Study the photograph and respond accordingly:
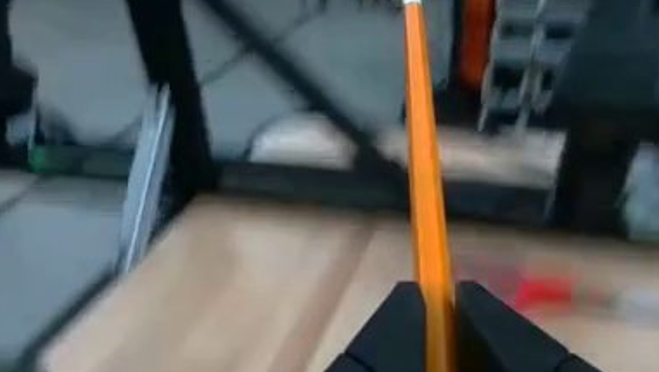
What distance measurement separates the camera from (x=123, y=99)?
121.42 inches

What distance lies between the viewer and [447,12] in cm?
241.4

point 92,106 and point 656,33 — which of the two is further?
point 92,106

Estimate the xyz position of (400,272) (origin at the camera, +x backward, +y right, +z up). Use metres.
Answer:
(-0.429, 0.056, -0.067)

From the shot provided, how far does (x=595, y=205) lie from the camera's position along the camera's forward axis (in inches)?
16.57

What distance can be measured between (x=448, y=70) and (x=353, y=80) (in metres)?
0.705

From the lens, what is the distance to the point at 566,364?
68mm

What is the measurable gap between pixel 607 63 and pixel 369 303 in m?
0.235

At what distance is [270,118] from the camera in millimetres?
2764

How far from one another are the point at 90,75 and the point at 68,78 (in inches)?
4.80

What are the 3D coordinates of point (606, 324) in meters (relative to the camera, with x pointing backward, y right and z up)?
(-0.359, 0.188, -0.094)

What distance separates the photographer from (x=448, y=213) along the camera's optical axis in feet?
1.537

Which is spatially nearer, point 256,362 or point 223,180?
point 256,362

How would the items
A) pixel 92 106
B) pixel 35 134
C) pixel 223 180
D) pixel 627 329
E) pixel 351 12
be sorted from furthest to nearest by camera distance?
pixel 351 12
pixel 92 106
pixel 35 134
pixel 223 180
pixel 627 329

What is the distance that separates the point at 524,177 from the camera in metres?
0.508

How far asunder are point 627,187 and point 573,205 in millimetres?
43

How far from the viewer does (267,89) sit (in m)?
3.121
